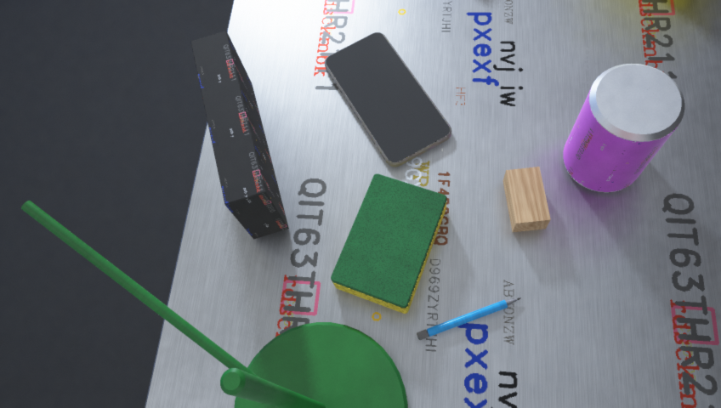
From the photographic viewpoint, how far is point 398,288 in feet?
1.695

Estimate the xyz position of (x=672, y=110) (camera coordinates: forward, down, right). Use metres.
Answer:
(0.467, -0.075, 0.250)

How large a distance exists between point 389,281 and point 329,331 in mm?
71

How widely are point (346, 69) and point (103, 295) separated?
1107mm

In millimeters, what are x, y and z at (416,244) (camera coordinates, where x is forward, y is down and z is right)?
(531, 37, 51)

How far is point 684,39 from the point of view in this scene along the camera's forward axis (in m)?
0.617

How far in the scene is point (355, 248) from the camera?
0.535 metres

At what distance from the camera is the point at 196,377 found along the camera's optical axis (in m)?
0.535

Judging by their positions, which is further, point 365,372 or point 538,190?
point 538,190

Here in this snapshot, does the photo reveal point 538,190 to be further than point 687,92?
No

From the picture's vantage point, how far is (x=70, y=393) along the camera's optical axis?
138.1cm

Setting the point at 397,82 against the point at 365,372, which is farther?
the point at 397,82

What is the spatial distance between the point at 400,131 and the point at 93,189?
4.095ft

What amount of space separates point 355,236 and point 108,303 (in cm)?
113.1

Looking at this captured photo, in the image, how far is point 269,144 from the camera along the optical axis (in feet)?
2.039

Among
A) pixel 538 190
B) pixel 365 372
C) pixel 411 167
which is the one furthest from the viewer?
pixel 411 167

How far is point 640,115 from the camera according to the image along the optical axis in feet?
1.537

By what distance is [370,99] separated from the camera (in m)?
0.620

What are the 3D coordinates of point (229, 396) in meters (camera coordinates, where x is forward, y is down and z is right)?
(0.526, 0.173, -0.117)

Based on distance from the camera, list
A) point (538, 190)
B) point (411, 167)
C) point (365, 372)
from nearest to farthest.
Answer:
point (365, 372), point (538, 190), point (411, 167)

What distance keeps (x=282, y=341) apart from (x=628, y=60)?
0.455m

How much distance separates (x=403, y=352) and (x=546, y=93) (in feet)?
1.000

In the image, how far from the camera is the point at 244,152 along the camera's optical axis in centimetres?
51.4
